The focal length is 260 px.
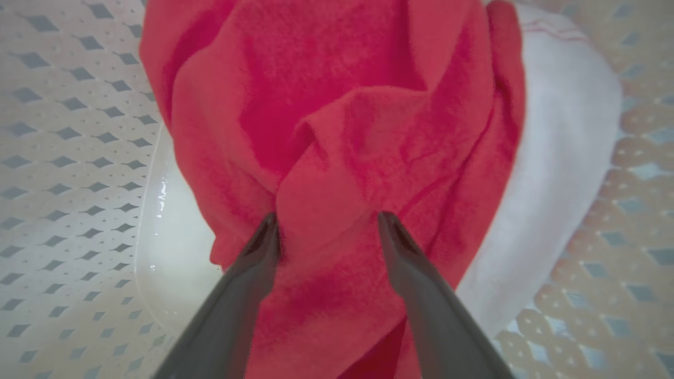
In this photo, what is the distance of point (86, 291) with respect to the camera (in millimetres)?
139

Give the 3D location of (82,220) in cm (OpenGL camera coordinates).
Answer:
(-13.0, -1.9, -12.5)

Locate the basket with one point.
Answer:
(158, 221)

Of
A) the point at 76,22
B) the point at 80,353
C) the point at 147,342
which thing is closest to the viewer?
the point at 76,22

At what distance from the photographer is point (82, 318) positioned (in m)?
0.138

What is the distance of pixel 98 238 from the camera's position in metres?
0.138

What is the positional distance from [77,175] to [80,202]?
16 millimetres

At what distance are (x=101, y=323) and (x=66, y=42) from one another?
6.12 inches

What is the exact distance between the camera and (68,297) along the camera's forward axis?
0.130 m

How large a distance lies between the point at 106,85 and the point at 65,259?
0.091 metres

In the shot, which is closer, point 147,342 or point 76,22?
point 76,22

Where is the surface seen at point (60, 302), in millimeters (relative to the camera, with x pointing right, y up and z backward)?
(-146, -62, -126)

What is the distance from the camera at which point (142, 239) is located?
0.551 ft

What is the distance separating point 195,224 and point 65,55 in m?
0.122

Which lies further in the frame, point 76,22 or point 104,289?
point 104,289

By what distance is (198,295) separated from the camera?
0.196 m

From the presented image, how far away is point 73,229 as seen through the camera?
122 mm

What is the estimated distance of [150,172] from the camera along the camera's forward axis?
15.3cm
